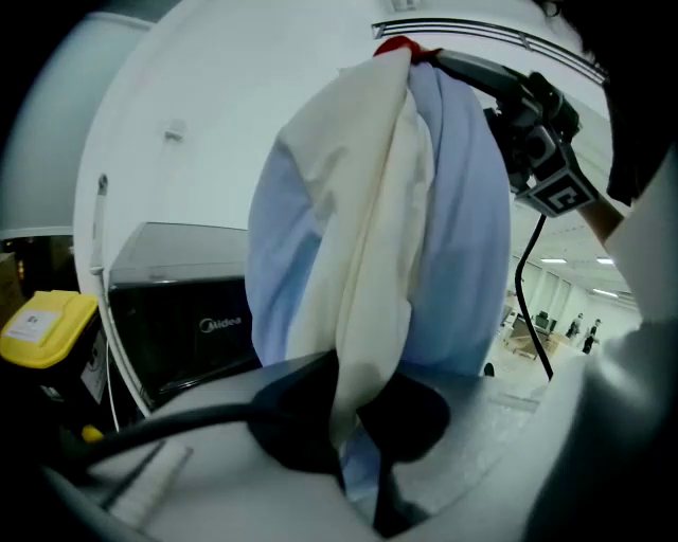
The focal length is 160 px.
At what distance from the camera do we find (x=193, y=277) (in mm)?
118

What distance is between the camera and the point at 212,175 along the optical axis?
0.565 meters

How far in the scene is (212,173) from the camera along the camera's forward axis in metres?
0.560

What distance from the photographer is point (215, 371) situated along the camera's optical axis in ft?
0.488

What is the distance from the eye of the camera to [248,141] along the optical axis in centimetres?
63.0

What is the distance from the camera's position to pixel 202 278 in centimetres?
12.5

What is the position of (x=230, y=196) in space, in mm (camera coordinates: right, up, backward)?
(-571, 397, -672)

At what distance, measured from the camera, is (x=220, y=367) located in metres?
0.155

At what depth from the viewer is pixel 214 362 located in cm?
14.7

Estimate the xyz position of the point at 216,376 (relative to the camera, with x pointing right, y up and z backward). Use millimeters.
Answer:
(-159, -131, -150)

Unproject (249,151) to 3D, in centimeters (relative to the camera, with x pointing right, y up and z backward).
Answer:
(-49.8, 65.7, -66.3)

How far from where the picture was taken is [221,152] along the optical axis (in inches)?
21.77
